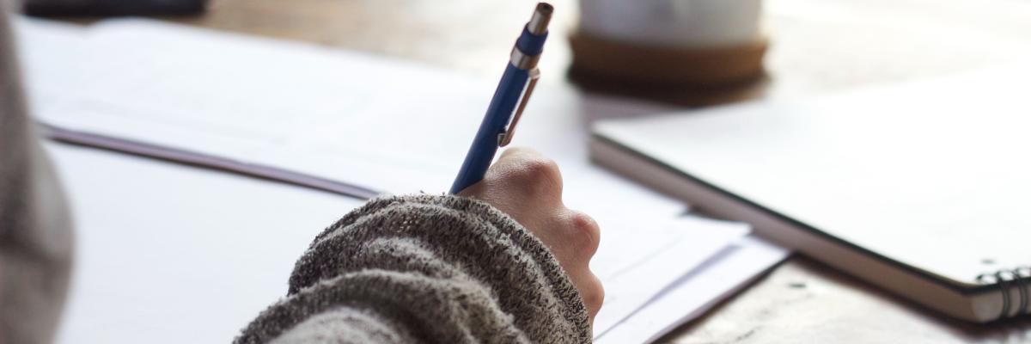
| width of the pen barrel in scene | 10 millimetres |
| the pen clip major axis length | 37 millimetres |
